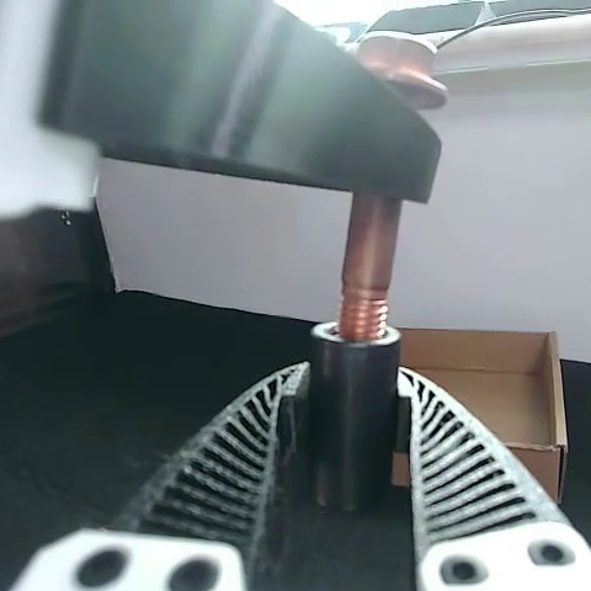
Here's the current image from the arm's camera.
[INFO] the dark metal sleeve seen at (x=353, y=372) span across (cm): 1.9
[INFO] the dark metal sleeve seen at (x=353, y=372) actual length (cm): 3.8
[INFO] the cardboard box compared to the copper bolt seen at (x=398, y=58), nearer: copper bolt
